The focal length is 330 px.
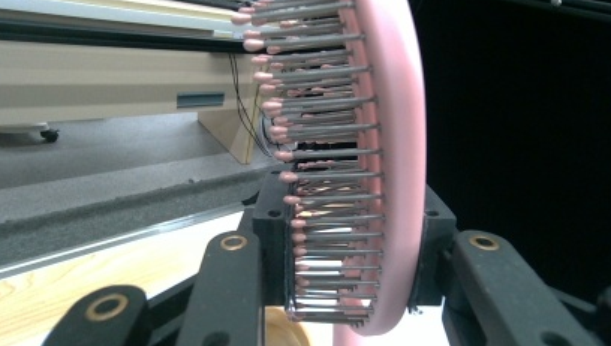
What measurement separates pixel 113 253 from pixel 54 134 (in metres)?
1.539

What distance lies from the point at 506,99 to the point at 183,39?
1.002 m

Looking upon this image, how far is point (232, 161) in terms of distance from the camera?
1787 millimetres

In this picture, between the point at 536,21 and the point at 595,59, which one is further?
the point at 536,21

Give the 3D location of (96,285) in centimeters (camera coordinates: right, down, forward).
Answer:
(-22.6, 12.2, 34.8)

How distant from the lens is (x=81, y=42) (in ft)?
2.605

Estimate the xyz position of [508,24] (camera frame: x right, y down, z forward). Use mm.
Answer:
(610, -446, 971)

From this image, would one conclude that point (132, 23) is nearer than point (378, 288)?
No

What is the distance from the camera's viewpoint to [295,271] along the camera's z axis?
0.287ft

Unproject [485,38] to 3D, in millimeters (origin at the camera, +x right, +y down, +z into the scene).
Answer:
(578, -433, 1037)

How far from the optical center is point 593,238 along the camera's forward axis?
0.894 meters

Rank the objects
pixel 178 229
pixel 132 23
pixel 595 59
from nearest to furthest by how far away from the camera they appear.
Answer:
pixel 178 229 < pixel 595 59 < pixel 132 23

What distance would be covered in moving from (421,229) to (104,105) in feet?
4.580

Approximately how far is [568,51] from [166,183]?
5.028ft

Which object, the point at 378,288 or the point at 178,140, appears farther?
the point at 178,140

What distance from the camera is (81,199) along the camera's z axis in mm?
1291

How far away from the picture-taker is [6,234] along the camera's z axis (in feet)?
3.573

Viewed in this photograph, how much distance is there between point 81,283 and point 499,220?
118.0cm

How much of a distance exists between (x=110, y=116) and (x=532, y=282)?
144.1 cm

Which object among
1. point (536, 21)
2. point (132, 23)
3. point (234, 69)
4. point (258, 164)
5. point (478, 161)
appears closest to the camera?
point (536, 21)

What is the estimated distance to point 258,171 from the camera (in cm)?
174.8

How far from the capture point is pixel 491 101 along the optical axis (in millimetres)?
1062

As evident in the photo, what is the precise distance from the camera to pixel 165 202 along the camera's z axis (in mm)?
1391
